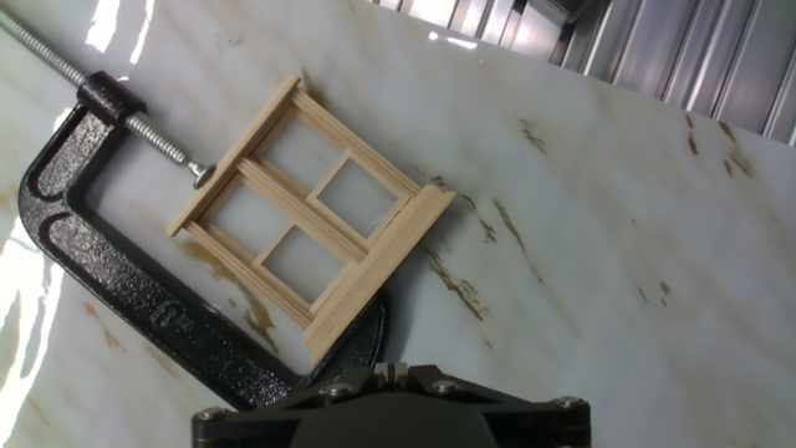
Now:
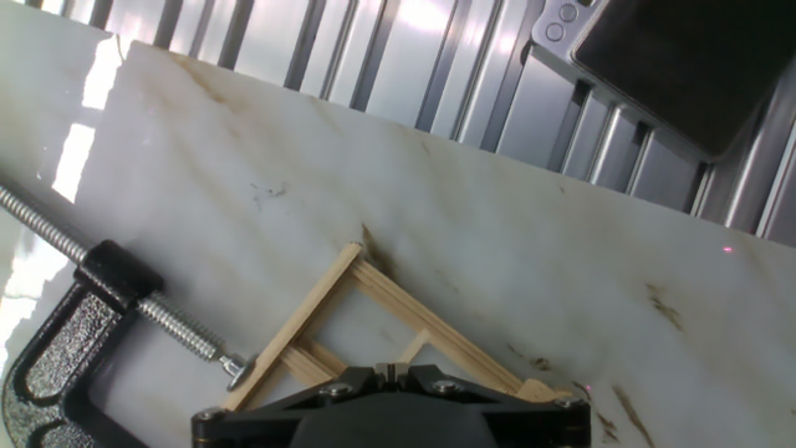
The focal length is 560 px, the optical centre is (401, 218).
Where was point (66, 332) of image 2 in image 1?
[70, 143]
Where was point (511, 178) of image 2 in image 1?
[419, 34]
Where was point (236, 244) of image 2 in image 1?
[204, 81]
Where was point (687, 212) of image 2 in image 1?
[554, 63]
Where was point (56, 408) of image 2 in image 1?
[61, 203]
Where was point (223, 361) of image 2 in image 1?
[190, 166]
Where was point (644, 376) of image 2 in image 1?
[517, 190]
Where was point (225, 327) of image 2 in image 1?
[194, 147]
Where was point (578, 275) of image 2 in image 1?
[469, 111]
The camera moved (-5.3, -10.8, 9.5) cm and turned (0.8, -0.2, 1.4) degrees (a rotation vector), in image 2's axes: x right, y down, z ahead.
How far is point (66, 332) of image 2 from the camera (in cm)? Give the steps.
Match in image 1: (70, 143)
Lens distortion: small
Corrected for the turn = (70, 143) rotated by (-0.8, 0.2, -1.4) degrees = (72, 159)
Disparity in y = 159 − 332 = -173 px
Pixels from centre = 159 − 218 = -59 px
Depth = (focal length × move down − pixels from centre × move ahead) / disparity = (560 × (-10.8) − (-59) × 9.5) / (-173) = (-6048 − (-560.5)) / (-173) = -5487.5 / (-173) = 31.7 cm
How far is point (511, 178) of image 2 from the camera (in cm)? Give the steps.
Match in image 1: (419, 34)
Lens distortion: small
Corrected for the turn = (419, 34) rotated by (-0.8, 0.2, -1.4) degrees = (416, 42)
Disparity in y = 42 − 178 = -136 px
Pixels from centre = 42 − 218 = -176 px
Depth = (focal length × move down − pixels from centre × move ahead) / disparity = (560 × (-10.8) − (-176) × 9.5) / (-136) = (-6048 − (-1672)) / (-136) = -4376 / (-136) = 32.2 cm
